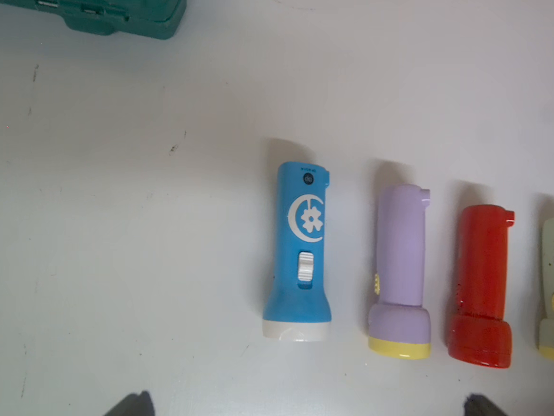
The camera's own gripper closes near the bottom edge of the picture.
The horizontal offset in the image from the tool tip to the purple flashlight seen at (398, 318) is 66 millimetres to the right.
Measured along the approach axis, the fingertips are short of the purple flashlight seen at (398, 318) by 116 millimetres.
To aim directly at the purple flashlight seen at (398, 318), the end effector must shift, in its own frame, down.
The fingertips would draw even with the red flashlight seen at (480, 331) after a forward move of 126 millimetres.
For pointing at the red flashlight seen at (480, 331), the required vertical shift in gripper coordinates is down.
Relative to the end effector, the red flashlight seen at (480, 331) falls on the right.
